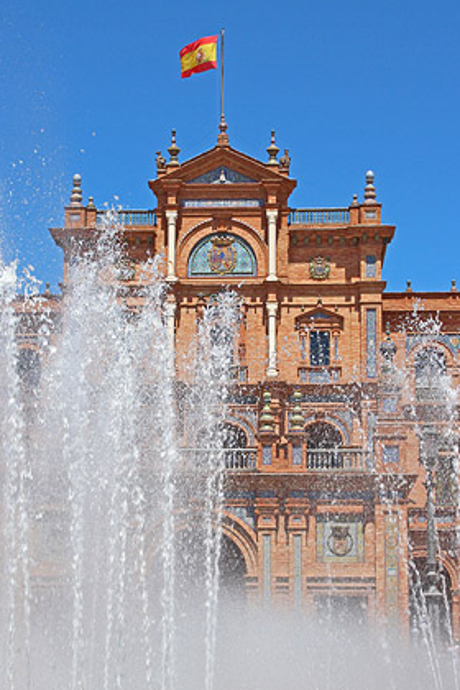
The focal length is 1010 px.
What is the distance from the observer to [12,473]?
21497mm

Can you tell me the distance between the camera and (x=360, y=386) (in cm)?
3298

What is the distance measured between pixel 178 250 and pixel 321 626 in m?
16.1

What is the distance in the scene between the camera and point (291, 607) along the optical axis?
79.4ft

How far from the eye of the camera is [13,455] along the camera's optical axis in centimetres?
1927

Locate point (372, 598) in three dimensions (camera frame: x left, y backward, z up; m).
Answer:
(-3.49, -24.79, -6.24)

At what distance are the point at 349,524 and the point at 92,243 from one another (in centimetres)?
1624

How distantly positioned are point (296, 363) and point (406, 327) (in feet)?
14.2

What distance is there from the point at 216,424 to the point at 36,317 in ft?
30.0

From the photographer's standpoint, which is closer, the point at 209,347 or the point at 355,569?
the point at 355,569

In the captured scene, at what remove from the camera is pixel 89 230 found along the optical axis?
3650 centimetres

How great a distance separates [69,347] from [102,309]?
3.88 m

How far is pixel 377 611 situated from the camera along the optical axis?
24602mm

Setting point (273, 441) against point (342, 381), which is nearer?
point (273, 441)

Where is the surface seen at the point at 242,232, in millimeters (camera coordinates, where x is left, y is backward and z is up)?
(-437, -36182, 4020)

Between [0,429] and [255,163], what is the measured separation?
16.6m

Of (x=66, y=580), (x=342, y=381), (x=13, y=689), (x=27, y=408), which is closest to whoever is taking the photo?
(x=13, y=689)

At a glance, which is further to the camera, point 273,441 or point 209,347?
point 209,347

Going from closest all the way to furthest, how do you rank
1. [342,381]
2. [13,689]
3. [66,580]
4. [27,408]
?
[13,689], [66,580], [27,408], [342,381]

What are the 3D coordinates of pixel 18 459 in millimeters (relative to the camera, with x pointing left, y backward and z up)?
(4559, -21632, -2465)

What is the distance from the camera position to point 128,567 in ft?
73.1

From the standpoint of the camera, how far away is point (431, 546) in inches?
753

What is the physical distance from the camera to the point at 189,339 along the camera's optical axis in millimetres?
35174
